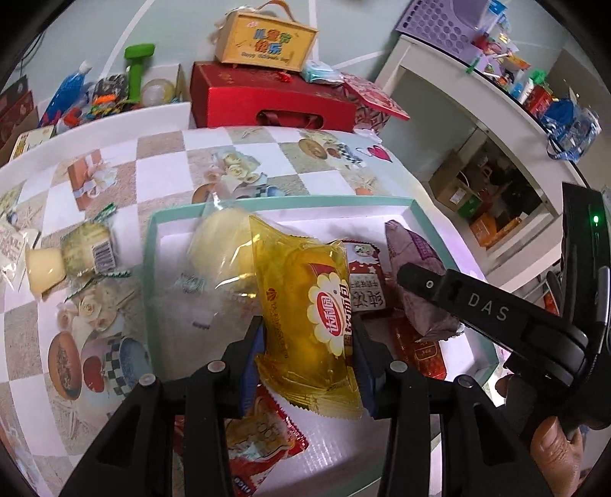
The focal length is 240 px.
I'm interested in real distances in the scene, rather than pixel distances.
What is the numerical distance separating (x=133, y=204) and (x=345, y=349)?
0.722 ft

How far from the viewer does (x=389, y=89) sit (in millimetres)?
569

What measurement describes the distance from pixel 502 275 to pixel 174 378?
664mm

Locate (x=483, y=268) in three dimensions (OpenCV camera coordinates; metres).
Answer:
(1.210, 0.042, 1.251)

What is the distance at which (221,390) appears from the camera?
6.8 centimetres

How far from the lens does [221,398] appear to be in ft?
0.210

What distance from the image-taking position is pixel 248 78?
341 millimetres

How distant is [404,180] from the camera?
1.173 ft

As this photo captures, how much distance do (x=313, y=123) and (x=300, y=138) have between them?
0.491ft

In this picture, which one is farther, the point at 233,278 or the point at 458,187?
the point at 458,187

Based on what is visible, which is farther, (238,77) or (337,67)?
(337,67)

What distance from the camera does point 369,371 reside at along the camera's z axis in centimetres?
7.5

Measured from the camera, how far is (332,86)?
0.470 meters

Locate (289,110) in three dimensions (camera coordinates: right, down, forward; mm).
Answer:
(-29, -285, 375)

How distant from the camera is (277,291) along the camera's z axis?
0.349ft

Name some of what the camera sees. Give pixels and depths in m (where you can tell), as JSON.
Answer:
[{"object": "small pale cake", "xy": [44, 270]}, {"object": "table", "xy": [160, 168], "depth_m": 0.205}, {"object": "red packet", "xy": [263, 435], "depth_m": 0.087}, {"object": "handle", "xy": [281, 2]}, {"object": "green-patterned wrapped snack", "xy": [89, 250]}, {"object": "red gift box", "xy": [267, 101], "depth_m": 0.341}]

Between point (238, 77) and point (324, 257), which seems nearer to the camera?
point (324, 257)
